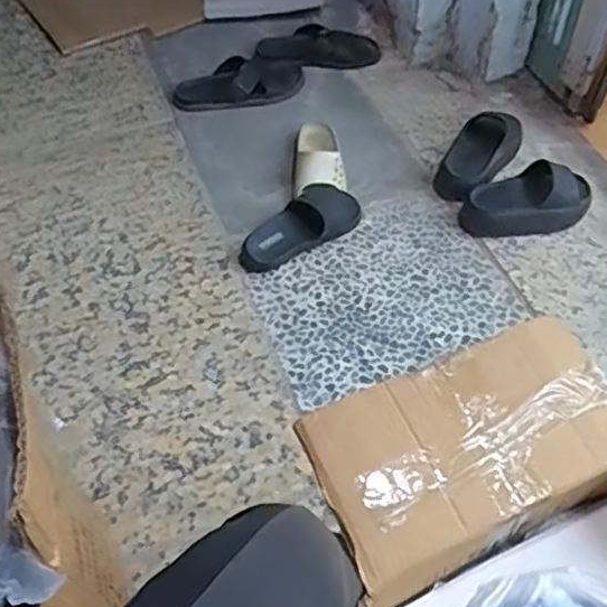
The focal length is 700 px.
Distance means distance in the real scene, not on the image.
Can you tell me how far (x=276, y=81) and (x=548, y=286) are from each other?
726 mm

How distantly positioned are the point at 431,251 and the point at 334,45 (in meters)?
0.602

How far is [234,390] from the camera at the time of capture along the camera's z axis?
3.437 feet

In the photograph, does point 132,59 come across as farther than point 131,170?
Yes

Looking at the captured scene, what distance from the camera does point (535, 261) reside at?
1180 mm

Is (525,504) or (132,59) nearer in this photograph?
(525,504)

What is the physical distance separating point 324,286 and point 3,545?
786 millimetres

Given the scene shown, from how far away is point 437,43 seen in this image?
1.502 m

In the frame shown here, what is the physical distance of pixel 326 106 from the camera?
146.1 centimetres

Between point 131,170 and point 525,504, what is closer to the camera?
point 525,504

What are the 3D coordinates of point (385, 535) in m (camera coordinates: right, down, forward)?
(0.066, 0.186, 0.561)

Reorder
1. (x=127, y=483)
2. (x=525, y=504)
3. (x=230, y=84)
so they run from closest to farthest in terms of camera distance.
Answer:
(x=525, y=504) → (x=127, y=483) → (x=230, y=84)

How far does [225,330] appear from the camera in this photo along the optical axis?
3.641ft

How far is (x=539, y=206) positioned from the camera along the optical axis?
116.4 cm

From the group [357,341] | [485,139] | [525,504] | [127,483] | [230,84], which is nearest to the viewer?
[525,504]

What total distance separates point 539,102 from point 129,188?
0.845m

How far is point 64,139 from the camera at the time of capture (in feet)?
4.616

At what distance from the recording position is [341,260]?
1.198 m

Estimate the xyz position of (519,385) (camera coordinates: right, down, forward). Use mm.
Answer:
(196, 75, 631)

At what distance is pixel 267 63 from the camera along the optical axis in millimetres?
1514

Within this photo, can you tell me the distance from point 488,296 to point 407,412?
0.587 metres

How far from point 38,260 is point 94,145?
1.027 ft

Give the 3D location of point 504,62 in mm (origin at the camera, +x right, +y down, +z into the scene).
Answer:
(416, -500, 1436)
